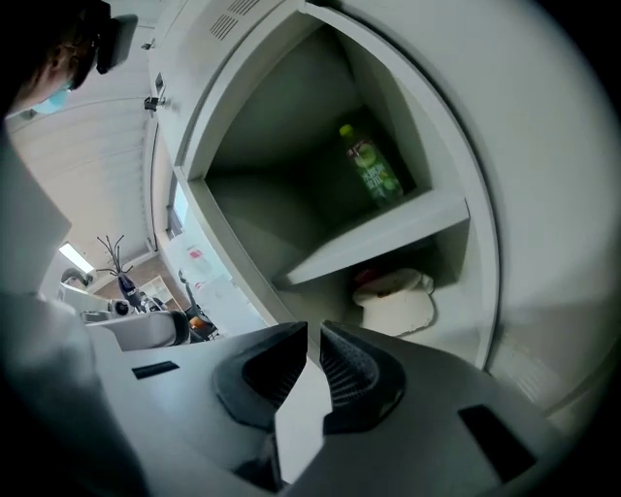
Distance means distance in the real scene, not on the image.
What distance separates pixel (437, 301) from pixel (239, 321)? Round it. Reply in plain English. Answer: That's roughly 128 cm.
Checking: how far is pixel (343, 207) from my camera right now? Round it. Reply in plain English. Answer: About 46 cm.
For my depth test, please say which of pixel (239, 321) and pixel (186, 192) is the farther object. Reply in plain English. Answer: Pixel (239, 321), by depth.
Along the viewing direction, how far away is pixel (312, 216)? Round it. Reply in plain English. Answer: It's 43 cm away.
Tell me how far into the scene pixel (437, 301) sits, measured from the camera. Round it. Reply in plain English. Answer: About 23 cm.
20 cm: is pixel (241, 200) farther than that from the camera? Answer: yes
